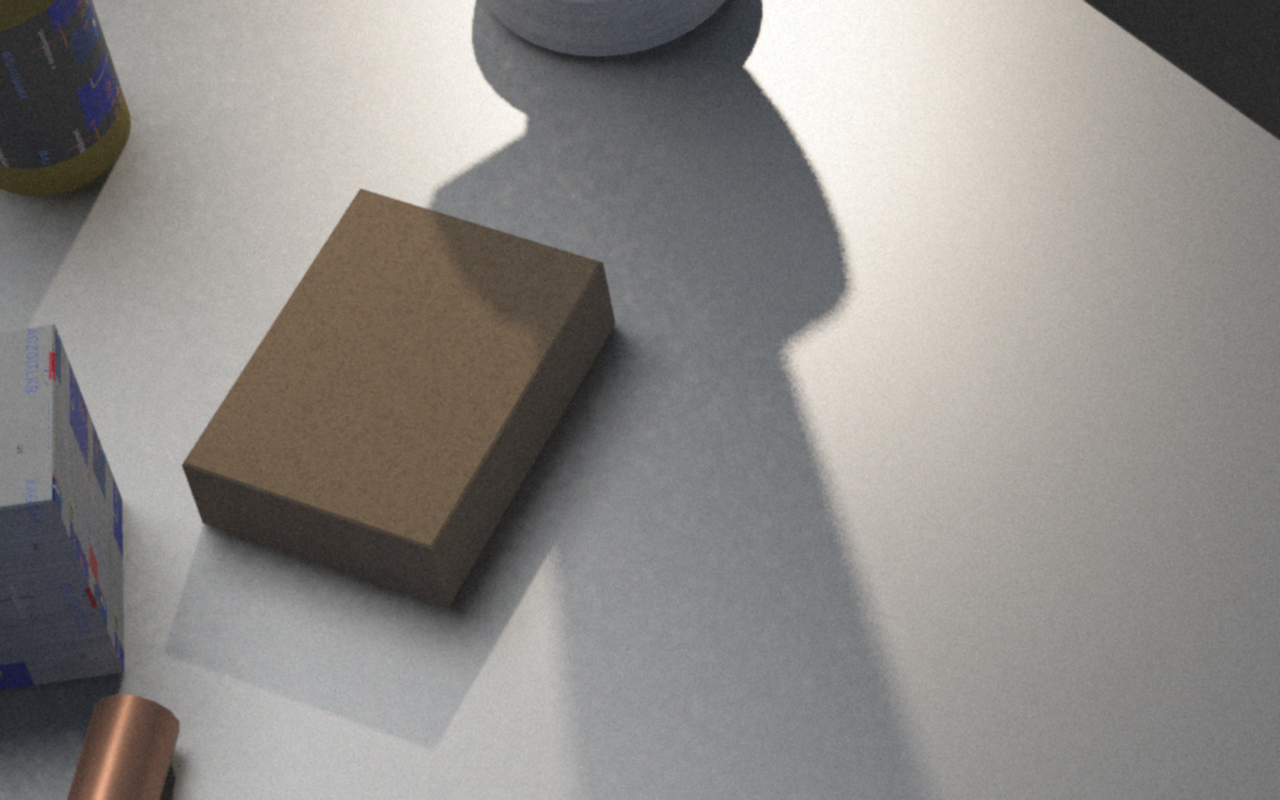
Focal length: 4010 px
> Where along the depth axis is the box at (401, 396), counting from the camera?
approx. 1.26 meters
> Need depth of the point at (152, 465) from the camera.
approx. 1.30 meters
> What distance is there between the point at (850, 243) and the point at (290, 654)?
approx. 0.23 meters
